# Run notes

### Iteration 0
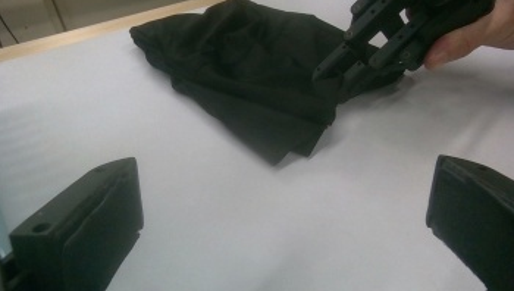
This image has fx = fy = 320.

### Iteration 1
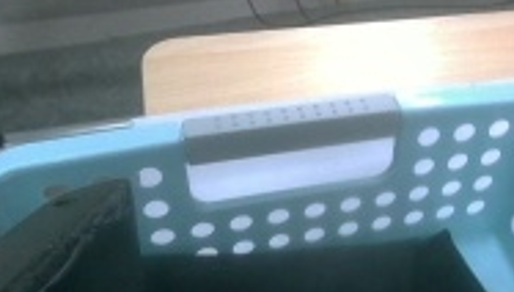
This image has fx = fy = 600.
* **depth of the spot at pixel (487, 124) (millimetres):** 227
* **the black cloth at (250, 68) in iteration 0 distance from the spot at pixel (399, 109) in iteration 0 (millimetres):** 134
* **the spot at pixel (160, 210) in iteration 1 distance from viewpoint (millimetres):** 229
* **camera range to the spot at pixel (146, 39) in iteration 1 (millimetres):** 1485
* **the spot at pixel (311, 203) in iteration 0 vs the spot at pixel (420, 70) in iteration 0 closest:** spot at pixel (311, 203) in iteration 0
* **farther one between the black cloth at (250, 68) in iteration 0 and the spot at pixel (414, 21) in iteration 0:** black cloth at (250, 68) in iteration 0
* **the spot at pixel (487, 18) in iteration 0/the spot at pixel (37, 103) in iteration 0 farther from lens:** spot at pixel (37, 103) in iteration 0
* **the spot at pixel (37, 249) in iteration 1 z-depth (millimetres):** 75
